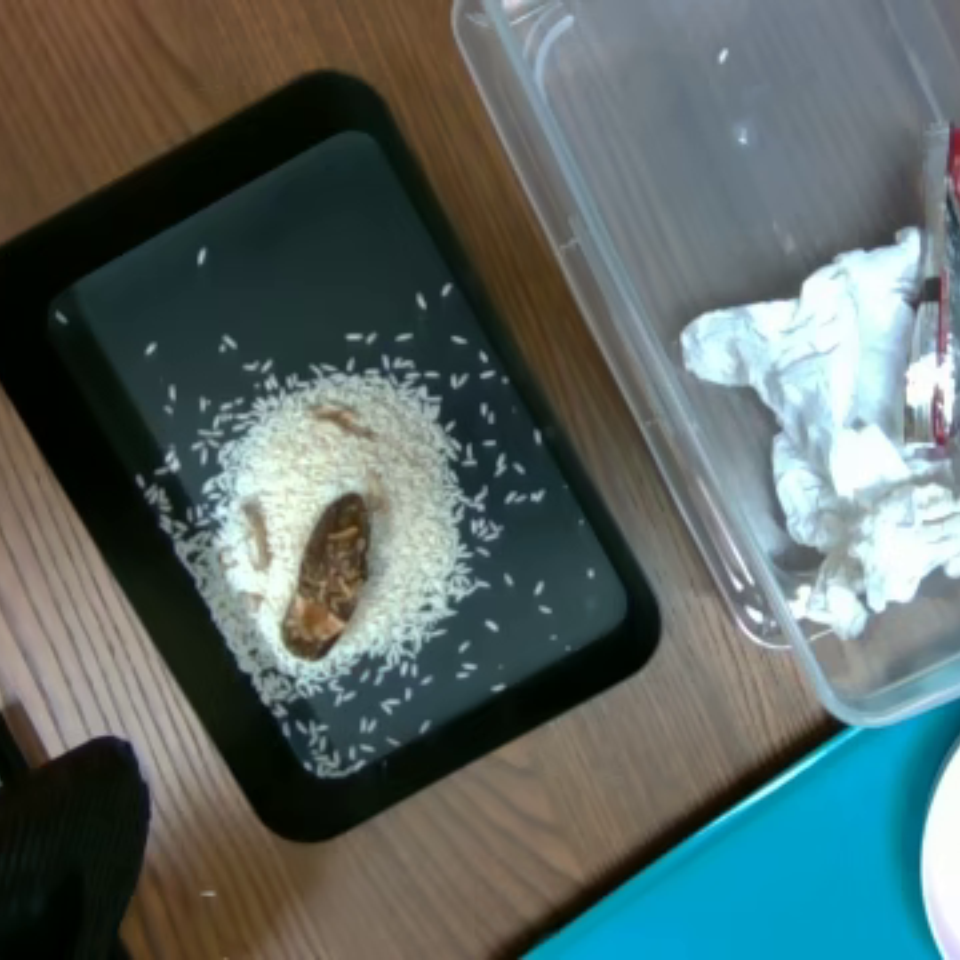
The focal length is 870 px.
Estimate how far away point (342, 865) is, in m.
0.394
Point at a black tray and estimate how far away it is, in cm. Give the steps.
Location: (289, 196)
Opposite edges: (148, 167), (476, 756)
Span in pixels = sqrt((476 - 148)^2 + (756 - 167)^2) = 674 px
True span: about 28.2 cm
Depth = focal length * true span / span in pixels = 870 * 28.2 / 674 = 36.4 cm
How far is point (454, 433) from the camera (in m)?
0.379
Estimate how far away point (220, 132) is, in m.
0.343
